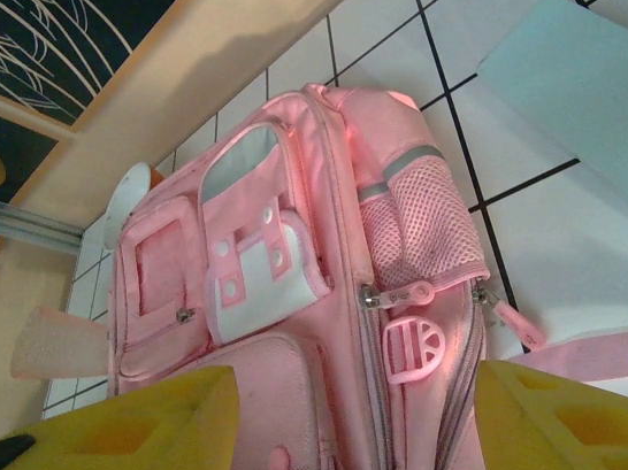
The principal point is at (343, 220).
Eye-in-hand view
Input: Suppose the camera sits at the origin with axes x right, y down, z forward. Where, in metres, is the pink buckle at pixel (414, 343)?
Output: [0.038, 0.065, 0.242]
